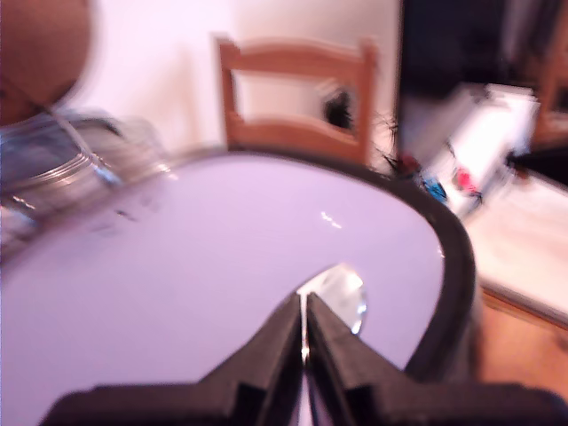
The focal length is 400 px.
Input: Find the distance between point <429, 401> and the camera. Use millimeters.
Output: around 54 mm
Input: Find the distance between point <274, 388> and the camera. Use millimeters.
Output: around 80 mm
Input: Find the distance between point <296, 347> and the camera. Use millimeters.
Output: around 108 mm
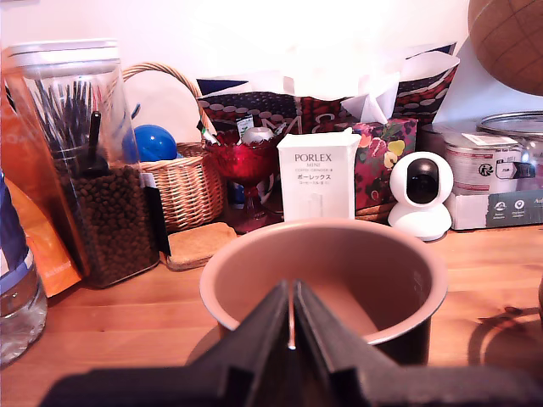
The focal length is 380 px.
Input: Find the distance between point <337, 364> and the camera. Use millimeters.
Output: around 78 mm
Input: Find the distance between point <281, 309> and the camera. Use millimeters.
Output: around 108 mm
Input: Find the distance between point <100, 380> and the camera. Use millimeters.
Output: around 57 mm
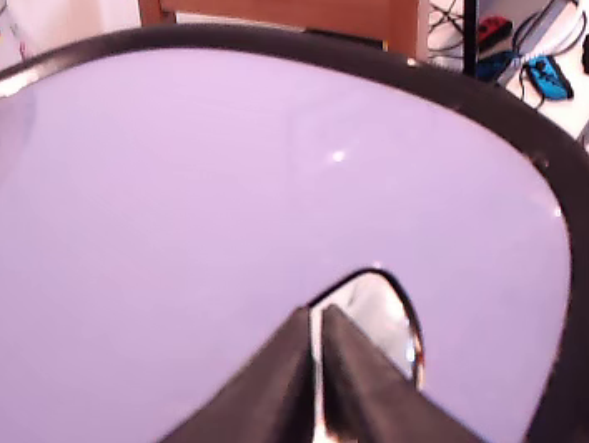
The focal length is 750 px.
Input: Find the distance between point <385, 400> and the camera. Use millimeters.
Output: around 98 mm
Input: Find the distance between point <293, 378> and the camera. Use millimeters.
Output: around 105 mm
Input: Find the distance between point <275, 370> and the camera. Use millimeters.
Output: around 107 mm
